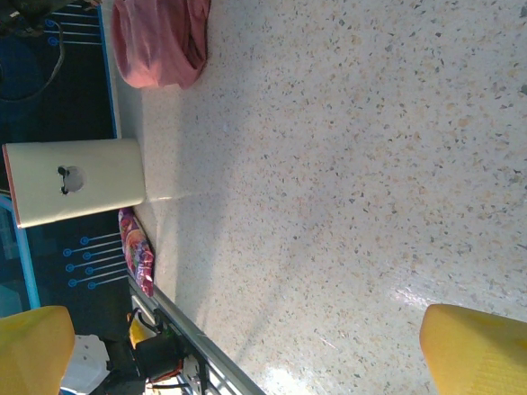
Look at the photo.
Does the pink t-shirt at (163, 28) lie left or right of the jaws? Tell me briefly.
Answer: The pink t-shirt at (163, 28) lies to the gripper's left.
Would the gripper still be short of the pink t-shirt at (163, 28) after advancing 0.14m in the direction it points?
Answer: yes
